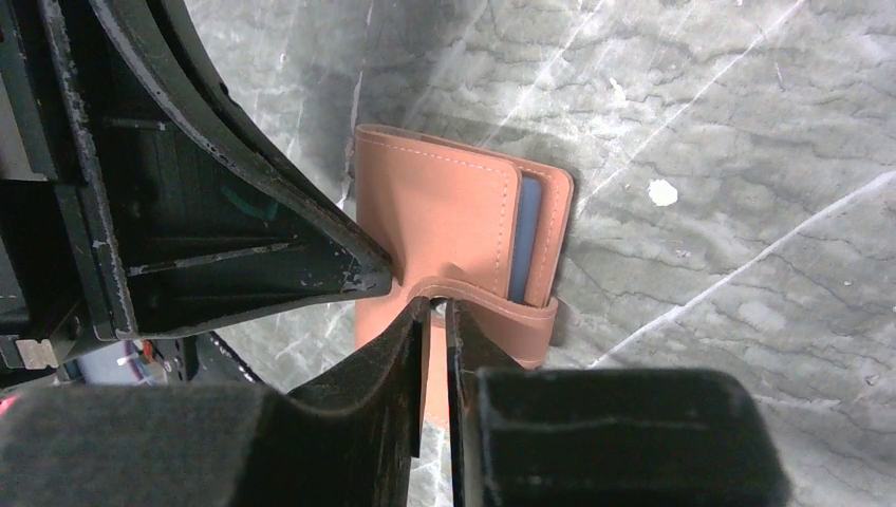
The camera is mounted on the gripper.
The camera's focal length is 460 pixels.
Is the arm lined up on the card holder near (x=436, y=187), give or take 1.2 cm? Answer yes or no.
no
